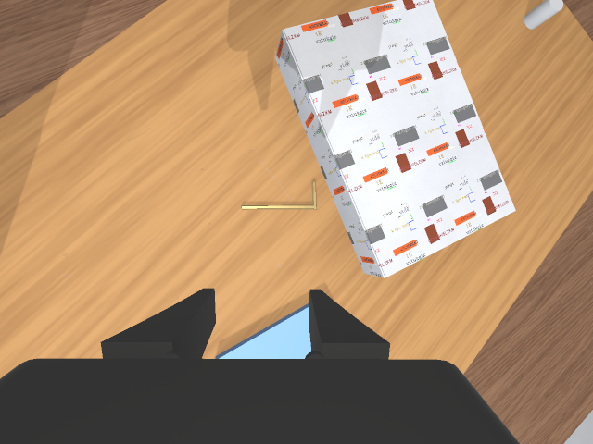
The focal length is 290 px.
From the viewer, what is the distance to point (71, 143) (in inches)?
7.72

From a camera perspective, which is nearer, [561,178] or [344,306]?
[344,306]

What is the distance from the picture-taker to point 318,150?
0.225m

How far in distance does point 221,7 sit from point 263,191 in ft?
0.481

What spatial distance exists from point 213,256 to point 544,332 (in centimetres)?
31.4

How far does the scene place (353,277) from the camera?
23.5 cm

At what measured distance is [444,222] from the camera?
0.219 meters

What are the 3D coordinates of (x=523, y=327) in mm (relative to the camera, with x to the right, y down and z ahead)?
(213, 99, 271)

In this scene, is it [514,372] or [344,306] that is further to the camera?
[514,372]

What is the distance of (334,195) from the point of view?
231mm

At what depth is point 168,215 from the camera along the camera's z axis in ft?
0.679

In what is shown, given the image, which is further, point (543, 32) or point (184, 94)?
point (543, 32)

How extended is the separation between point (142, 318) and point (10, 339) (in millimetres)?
76

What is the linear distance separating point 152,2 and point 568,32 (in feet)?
1.335

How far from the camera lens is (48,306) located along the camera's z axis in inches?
7.38

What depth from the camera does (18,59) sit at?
193 mm

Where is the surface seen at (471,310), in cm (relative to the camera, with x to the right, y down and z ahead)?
(15.6, 7.9, 25.8)
